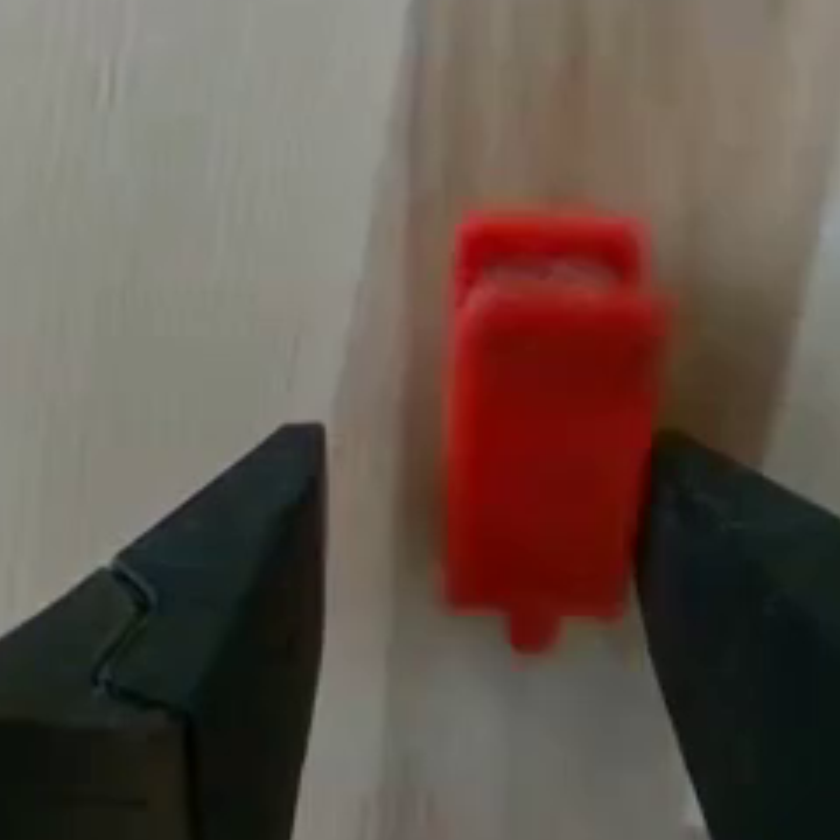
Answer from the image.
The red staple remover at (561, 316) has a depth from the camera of 90 mm.
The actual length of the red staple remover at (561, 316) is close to 40 mm.
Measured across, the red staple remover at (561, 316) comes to 17 mm.
